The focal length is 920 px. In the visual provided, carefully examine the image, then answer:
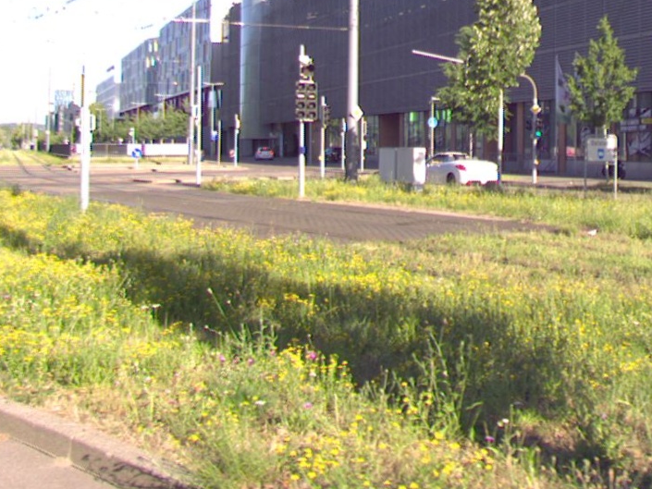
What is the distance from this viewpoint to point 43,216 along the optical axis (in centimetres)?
1791

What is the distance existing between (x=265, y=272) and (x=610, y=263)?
15.1ft

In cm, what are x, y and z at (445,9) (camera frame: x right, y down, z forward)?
(932, -1784, 7050)

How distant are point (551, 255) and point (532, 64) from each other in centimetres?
1314

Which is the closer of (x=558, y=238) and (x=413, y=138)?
(x=558, y=238)

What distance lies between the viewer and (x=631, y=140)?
49.5 meters

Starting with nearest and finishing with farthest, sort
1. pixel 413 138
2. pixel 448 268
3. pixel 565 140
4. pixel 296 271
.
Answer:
pixel 296 271 < pixel 448 268 < pixel 565 140 < pixel 413 138

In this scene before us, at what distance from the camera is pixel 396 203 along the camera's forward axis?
959 inches

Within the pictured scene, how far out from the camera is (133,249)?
45.0 feet

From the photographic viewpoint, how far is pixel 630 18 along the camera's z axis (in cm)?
4840

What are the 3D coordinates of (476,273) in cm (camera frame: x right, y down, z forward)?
(196, 37, 1181)

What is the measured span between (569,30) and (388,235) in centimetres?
4156

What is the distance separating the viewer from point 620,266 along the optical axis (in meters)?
12.1

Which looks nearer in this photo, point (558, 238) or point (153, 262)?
point (153, 262)

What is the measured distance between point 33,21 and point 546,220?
779 inches

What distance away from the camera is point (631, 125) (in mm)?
49446

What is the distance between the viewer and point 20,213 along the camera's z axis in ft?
66.3

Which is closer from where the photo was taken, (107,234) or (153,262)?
(153,262)

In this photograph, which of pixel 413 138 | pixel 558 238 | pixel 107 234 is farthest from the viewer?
pixel 413 138

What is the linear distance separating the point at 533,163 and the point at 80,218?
1801 inches

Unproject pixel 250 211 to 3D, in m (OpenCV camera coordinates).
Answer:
(-1.84, -0.88, 24.58)

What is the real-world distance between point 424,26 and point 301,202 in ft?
170

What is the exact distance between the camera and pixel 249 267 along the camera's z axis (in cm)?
1185
